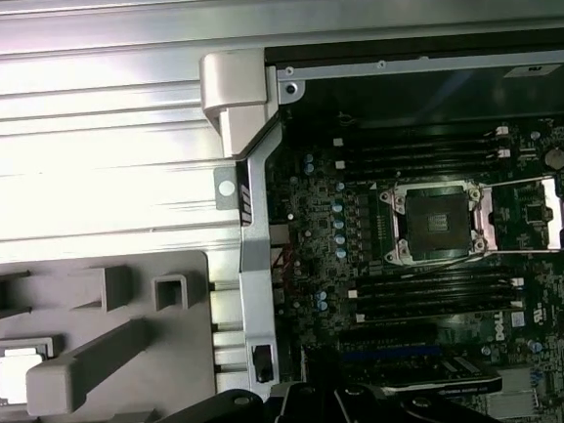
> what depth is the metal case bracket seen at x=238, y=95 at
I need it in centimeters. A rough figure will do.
About 21 centimeters
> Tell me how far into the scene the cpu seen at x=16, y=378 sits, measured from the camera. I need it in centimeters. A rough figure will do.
About 35 centimeters
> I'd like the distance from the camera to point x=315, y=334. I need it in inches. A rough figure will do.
About 14 inches
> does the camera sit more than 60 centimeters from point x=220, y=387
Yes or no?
No
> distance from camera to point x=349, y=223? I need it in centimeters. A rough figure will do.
About 35 centimeters
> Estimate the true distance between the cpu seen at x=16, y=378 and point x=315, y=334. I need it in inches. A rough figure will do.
About 11 inches
